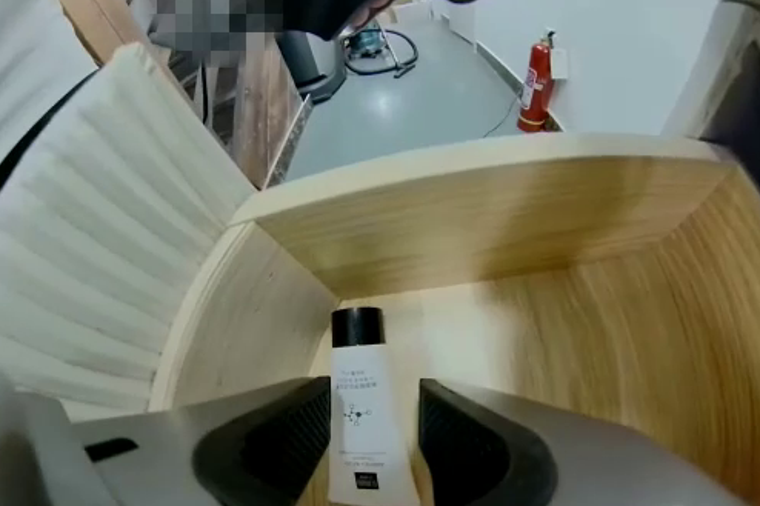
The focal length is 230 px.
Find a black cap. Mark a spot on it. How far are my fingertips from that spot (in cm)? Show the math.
Where the fingertips would meet: at (361, 375), depth ~ 10.7 cm
Black cap: at (354, 326), depth ~ 10.8 cm
Ahead = object depth - fingertip depth = 10.8 - 10.7 = 0.1 cm
Right of the fingertips ~ -0.3 cm
Down from the fingertips ~ -2.4 cm
Distance = sqrt(ahead**2 + right**2 + down**2) = sqrt(0.1**2 + (-0.3)**2 + (-2.4)**2) = 2.4 cm
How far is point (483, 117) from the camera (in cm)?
102.0
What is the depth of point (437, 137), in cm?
100.5
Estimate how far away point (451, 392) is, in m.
0.080
